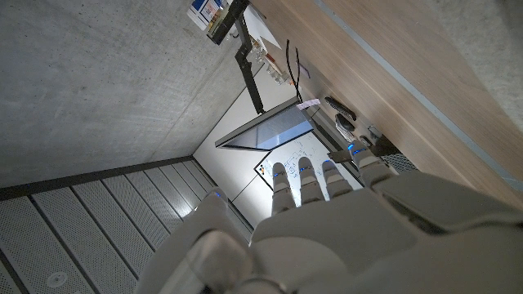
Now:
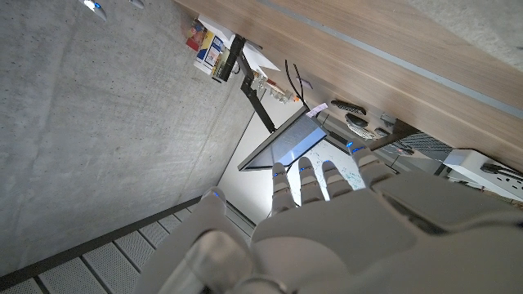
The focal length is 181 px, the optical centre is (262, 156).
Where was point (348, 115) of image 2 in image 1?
[338, 115]
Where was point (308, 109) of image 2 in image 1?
[300, 101]
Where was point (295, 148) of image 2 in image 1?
[281, 134]
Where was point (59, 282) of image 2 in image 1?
[1, 219]
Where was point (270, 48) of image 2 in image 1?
[273, 21]
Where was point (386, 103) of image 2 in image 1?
[377, 117]
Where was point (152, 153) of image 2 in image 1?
[126, 103]
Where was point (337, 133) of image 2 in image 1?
[324, 128]
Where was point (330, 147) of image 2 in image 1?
[314, 140]
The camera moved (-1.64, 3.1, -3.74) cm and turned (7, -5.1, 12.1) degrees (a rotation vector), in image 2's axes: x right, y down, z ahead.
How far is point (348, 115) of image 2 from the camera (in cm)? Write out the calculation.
In image 1: (338, 115)
Lens distortion: small
With the camera's turn undone = (338, 115) rotated by (-7, 5.1, -12.1) degrees = (347, 120)
Parallax in y = 120 - 115 = 5 px, too small to triangulate
Depth ≈ 92.5 cm
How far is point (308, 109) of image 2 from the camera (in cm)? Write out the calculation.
In image 1: (300, 101)
Lens distortion: small
With the camera's turn undone = (300, 101) rotated by (-7, 5.1, -12.1) degrees = (306, 115)
Parallax in y = 115 - 109 = 6 px, too small to triangulate
Depth ≈ 66.8 cm
